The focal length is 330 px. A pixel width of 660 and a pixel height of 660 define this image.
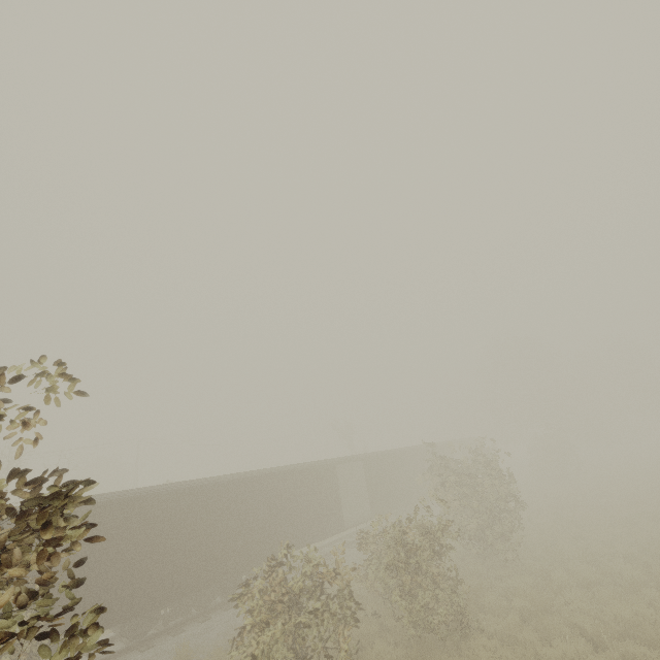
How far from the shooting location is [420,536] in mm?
9883

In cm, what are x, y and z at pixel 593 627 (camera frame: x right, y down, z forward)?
(701, 792, 878)

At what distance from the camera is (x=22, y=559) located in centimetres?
227

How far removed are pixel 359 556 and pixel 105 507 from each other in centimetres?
1320

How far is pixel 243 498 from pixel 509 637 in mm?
10694

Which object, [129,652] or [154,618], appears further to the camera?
[154,618]

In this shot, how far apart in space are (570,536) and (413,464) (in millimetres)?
11585

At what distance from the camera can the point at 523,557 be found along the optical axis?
1473cm

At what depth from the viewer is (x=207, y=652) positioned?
35.8 feet

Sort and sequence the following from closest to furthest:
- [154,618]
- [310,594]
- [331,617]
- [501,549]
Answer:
[331,617] → [310,594] → [154,618] → [501,549]

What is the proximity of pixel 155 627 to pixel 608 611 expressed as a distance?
1526 cm

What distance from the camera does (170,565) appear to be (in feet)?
39.5

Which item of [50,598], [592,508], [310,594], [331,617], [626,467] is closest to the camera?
[50,598]

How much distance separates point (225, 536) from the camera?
1382 centimetres

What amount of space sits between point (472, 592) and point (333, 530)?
8190 millimetres

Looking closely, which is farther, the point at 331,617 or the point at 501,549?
the point at 501,549

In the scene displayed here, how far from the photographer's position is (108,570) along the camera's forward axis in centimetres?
1072

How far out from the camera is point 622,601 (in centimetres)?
1022

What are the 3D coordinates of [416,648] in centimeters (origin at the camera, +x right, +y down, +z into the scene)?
(230, 851, 883)

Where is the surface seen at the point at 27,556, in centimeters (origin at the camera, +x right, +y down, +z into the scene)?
(-210, 157, 229)

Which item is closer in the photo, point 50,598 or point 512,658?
point 50,598

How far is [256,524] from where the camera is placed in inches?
591

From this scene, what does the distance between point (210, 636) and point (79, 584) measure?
1270 cm
